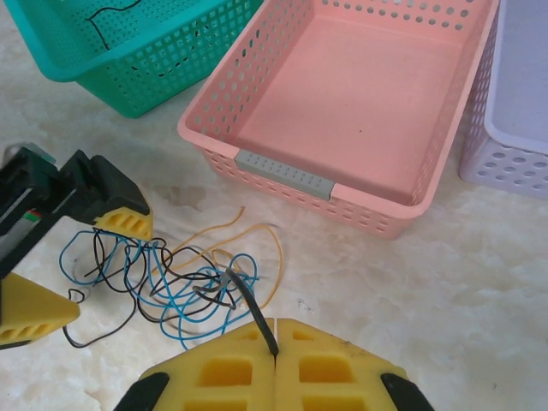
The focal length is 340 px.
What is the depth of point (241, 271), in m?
0.307
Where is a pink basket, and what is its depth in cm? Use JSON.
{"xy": [330, 109], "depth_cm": 37.2}
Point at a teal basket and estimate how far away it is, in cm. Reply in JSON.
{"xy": [132, 51], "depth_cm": 30.0}
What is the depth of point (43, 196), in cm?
17.3
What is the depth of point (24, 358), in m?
0.295
